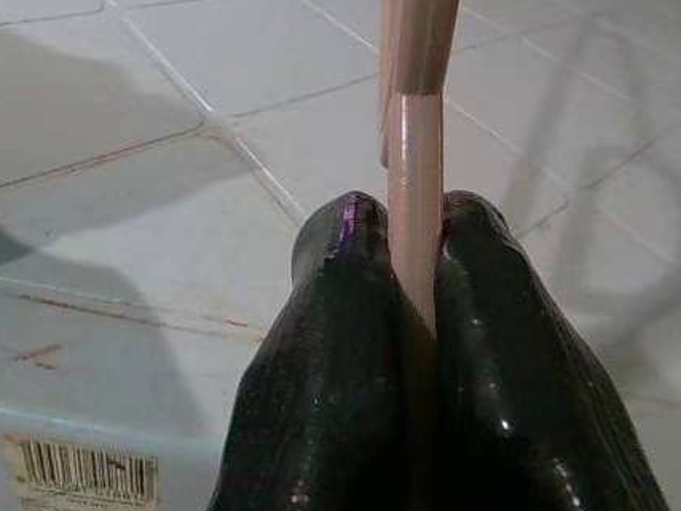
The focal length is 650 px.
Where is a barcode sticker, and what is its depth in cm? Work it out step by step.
Position in the image: (70, 484)
Edge pixels: (12, 476), (158, 498)
Span in the image = sqrt((158 - 12)^2 + (498 - 476)^2) = 148 px
Physical span: about 3.3 cm
Depth = focal length * physical span / span in the image = 650 * 3.3 / 148 = 14.5 cm
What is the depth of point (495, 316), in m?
0.065
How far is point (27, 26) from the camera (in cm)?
28.2
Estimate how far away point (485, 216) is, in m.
0.083
